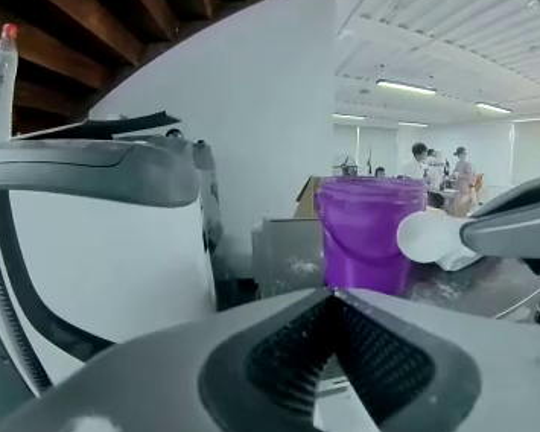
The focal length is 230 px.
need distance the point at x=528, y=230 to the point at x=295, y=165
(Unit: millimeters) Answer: 1492 millimeters
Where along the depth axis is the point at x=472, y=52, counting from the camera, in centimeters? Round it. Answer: 170 centimeters
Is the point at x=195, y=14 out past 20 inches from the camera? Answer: yes
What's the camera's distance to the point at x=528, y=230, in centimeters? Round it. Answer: 9 centimeters
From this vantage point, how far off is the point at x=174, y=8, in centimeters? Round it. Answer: 101 centimeters
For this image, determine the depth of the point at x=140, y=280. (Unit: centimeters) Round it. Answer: 35 centimeters
